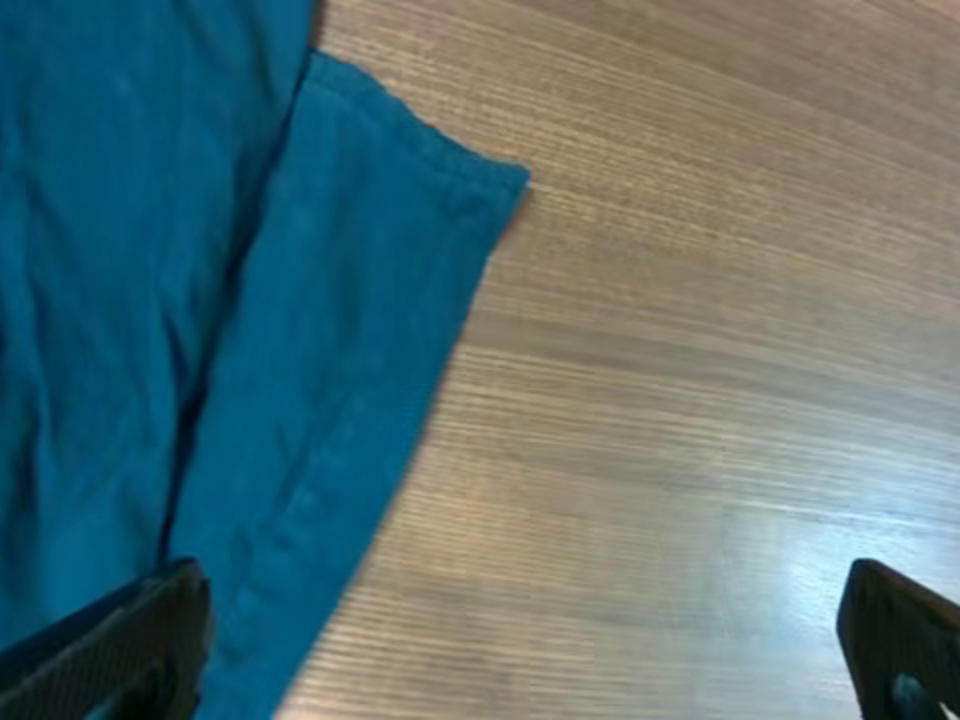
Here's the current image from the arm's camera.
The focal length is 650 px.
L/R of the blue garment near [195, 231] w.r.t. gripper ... left
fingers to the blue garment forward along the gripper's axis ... 0.121 m
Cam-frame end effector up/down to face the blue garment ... up
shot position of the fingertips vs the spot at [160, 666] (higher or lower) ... higher
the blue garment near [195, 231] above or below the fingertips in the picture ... above
